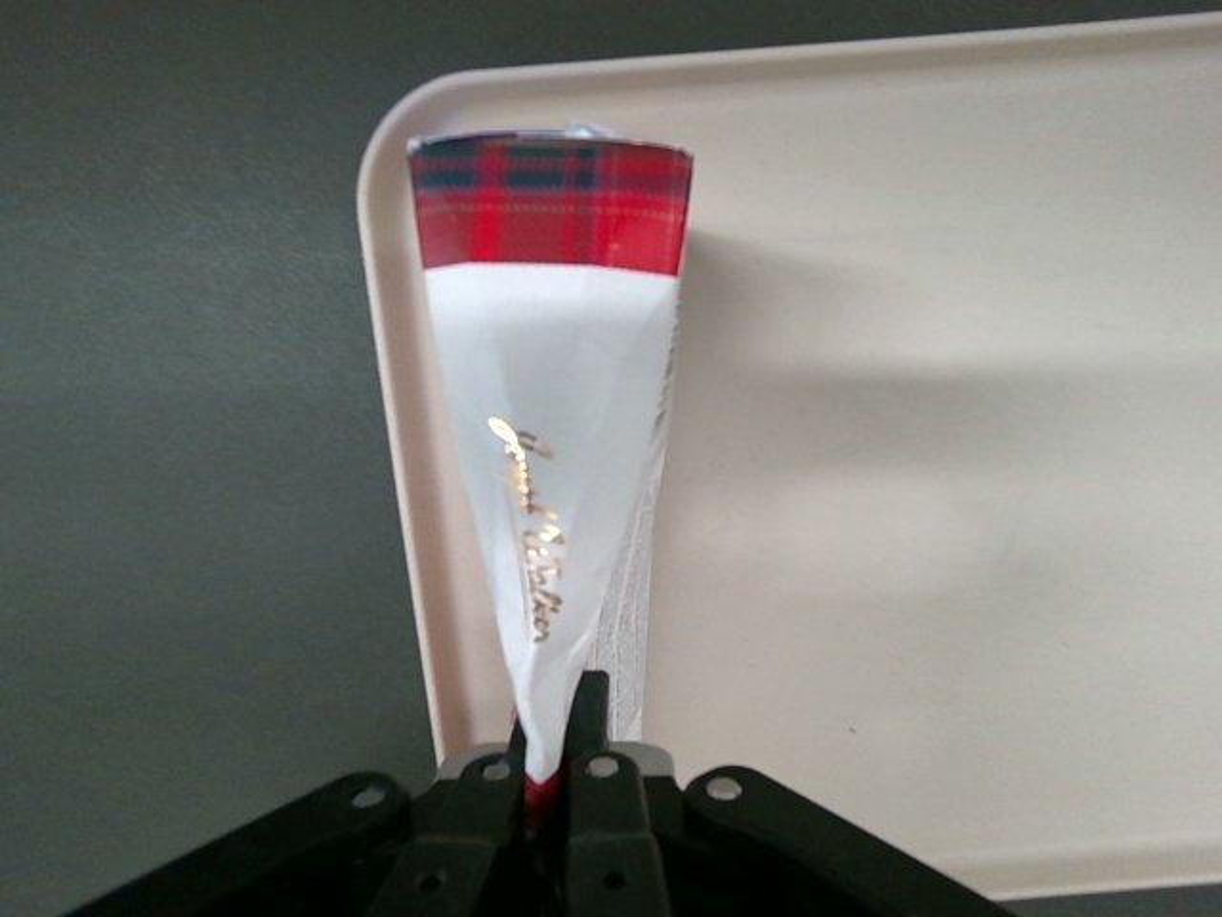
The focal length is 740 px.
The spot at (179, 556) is 0.000 m above the tabletop.
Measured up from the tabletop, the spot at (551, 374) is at 0.106 m.
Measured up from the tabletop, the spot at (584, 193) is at 0.104 m.
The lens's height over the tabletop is 0.223 m.
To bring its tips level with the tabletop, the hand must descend 0.073 m.
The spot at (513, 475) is 0.108 m above the tabletop.
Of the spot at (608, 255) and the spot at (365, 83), the spot at (365, 83) is lower.
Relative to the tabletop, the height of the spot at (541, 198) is 0.104 m.
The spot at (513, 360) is 0.106 m above the tabletop.
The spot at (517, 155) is 0.104 m above the tabletop.
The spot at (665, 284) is 0.101 m above the tabletop.
